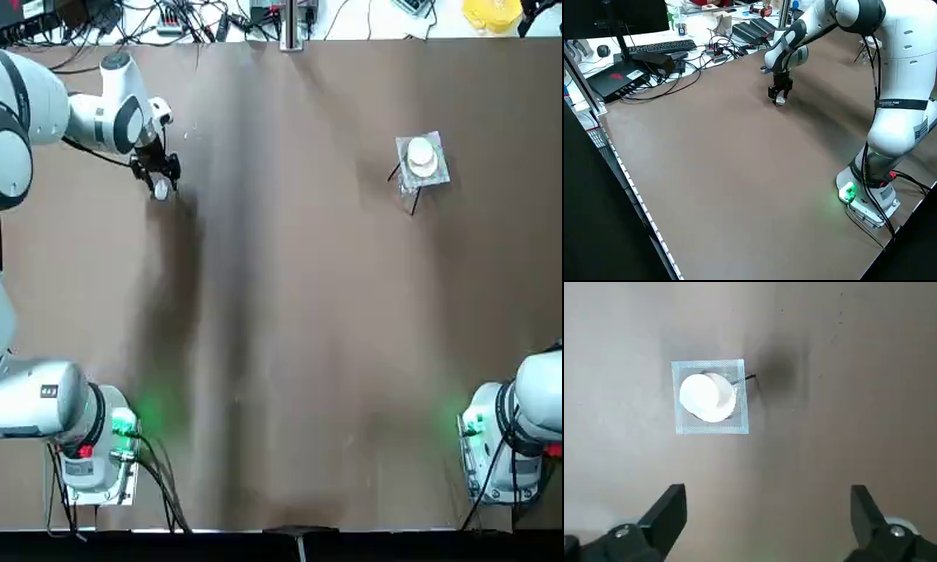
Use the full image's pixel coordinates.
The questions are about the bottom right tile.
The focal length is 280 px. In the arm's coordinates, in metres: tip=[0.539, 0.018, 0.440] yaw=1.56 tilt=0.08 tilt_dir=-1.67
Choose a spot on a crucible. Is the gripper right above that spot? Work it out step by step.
Crucible: pixel (708, 397)
Spot straight below the gripper: (799, 393)
Gap right in the picture ≈ -0.141 m
Gap up in the picture ≈ 0.011 m
Picture right, in the arm's axes = (cos(yaw), sin(yaw)) = (cos(1.56), sin(1.56)) = (0.011, 1.000)
Picture up, in the arm's axes = (-sin(yaw), cos(yaw)) = (-1.000, 0.011)
Move = gap right × picture right + gap up × picture up = -0.141 × (0.011, 1.000) + 0.011 × (-1.000, 0.011) = (-0.013, -0.141) m
New position = tip + move = (0.539, 0.018) + (-0.013, -0.141) = (0.526, -0.123) m
Length of the move = √((-0.013)² + (-0.141)²) = 0.142 m
Lined up (within 0.02 m)? 0.142 ≥ 0.02, so no
